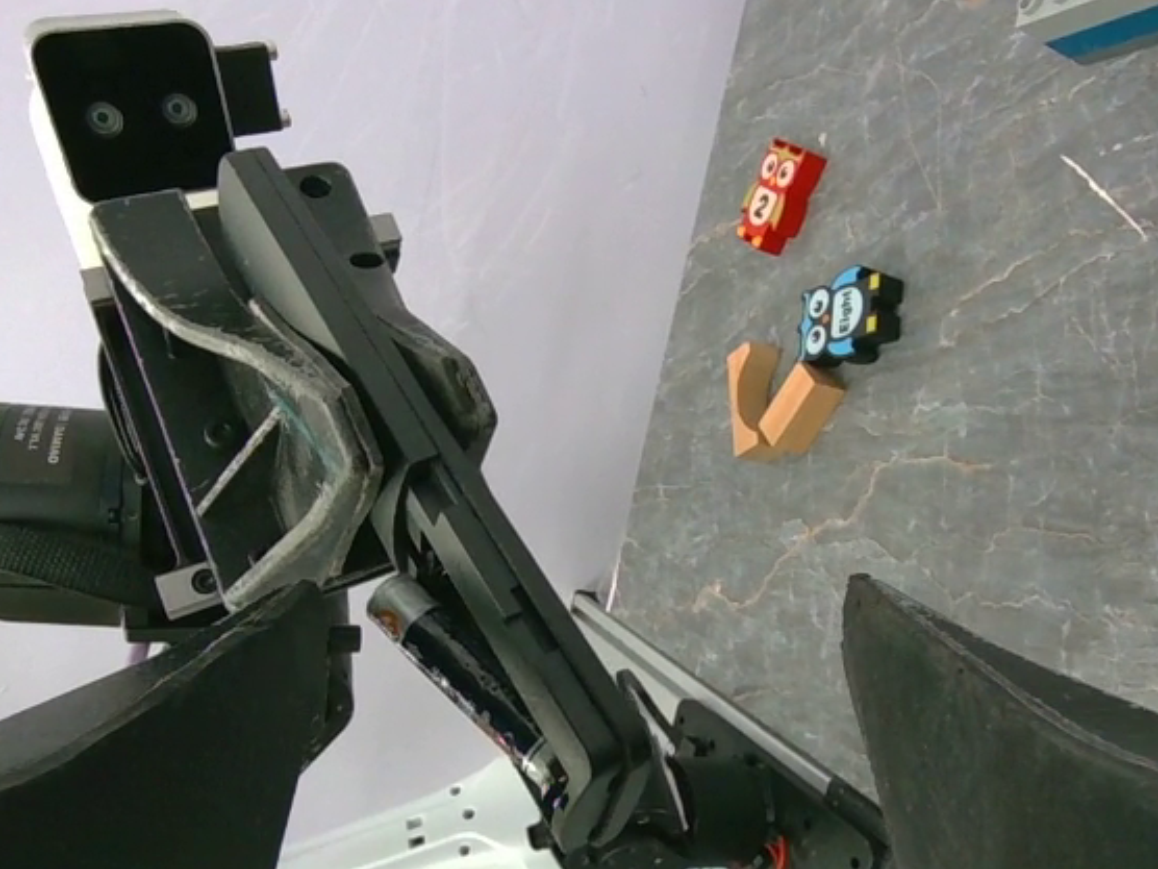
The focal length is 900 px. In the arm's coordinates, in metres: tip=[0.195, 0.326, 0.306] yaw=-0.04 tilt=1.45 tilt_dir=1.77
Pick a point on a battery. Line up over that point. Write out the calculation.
Battery: pixel (436, 638)
Where the gripper would land: (580, 599)
Error right in the picture ≈ -0.007 m
Error up in the picture ≈ -0.007 m
Picture right, in the arm's axes = (cos(yaw), sin(yaw)) = (cos(-0.04), sin(-0.04)) = (0.999, -0.040)
Picture up, in the arm's axes = (-sin(yaw), cos(yaw)) = (0.040, 0.999)
Move = error right * picture right + error up * picture up = -0.007 * (0.999, -0.040) + (-0.007) * (0.040, 0.999) = (-0.007, -0.007) m
New position = tip + move = (0.195, 0.326) + (-0.007, -0.007) = (0.188, 0.319) m
Length of the move = sqrt((-0.007)^2 + (-0.007)^2) = 0.010 m
Lined up before the move (within 0.02 m)? 0.010 < 0.02, so yes
